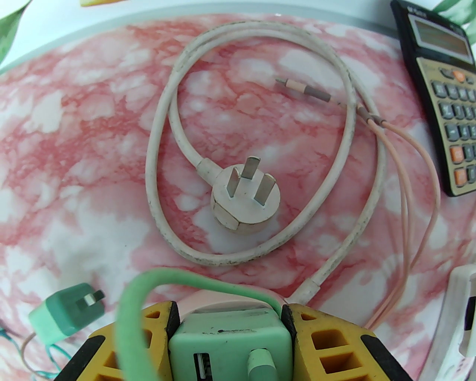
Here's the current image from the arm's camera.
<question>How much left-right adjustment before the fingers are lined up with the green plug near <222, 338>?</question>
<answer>I'd say 0.2 centimetres right.</answer>
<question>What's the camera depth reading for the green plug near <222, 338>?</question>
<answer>About 6.0 centimetres from the camera.</answer>
